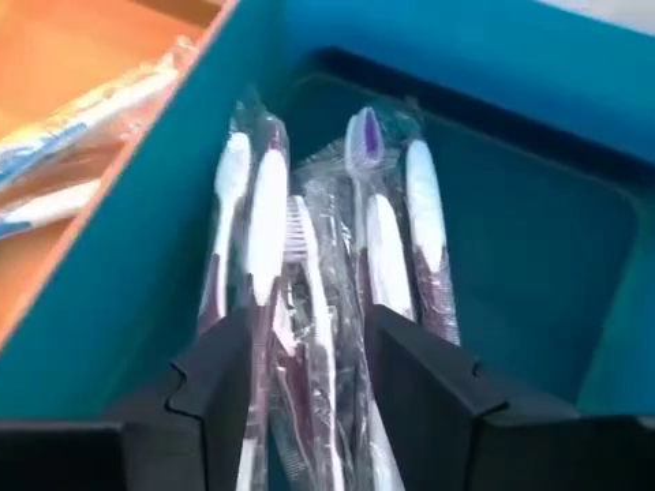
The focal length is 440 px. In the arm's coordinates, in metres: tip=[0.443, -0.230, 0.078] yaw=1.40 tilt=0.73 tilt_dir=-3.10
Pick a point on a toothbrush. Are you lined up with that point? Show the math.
Toothbrush: pixel (423, 191)
Spot straight below the gripper: (330, 348)
Offset right in the picture ~ 0.040 m
Offset up in the picture ~ 0.064 m
Picture right, in the arm's axes = (cos(yaw), sin(yaw)) = (cos(1.40), sin(1.40)) = (0.170, 0.985)
Picture up, in the arm's axes = (-sin(yaw), cos(yaw)) = (-0.985, 0.170)
Move = offset right * picture right + offset up * picture up = 0.040 * (0.170, 0.985) + 0.064 * (-0.985, 0.170) = (-0.056, 0.050) m
Target = tip + move = (0.443, -0.230) + (-0.056, 0.050) = (0.387, -0.180) m
Distance to move = sqrt((-0.056)**2 + 0.050**2) = 0.075 m
Lined up (within 0.02 m)? 0.075 >= 0.02, so no
